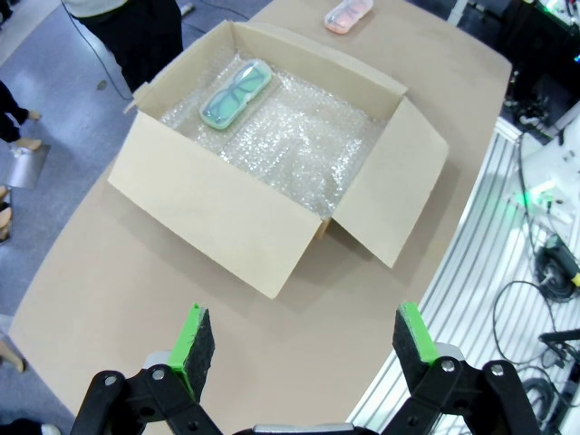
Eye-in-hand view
How far away from the viewer does point (48, 100) sit? Answer: 65.8 inches.
What depth would a depth sensor at the camera report for point (340, 130)? Answer: 22.2 inches.
Does point (316, 97) appear closer to the camera than point (105, 28) in this picture? True or false? Answer: True.
what depth is point (234, 141) at Answer: 22.0 inches.
What is the depth value of point (327, 276)? Answer: 19.7 inches.
What's the range from the camera to point (39, 391)? Answer: 46.3 inches.
What distance is there between point (340, 130) and point (327, 276)? Answer: 10.1 inches.
